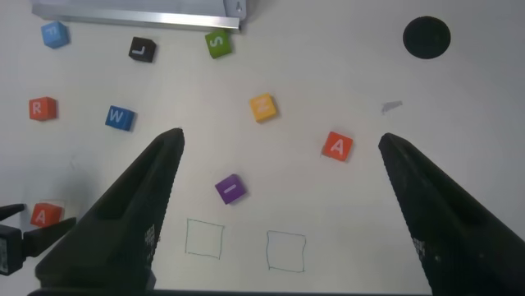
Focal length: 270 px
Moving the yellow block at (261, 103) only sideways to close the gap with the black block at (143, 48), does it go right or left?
Left.
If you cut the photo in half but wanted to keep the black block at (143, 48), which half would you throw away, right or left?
Right.
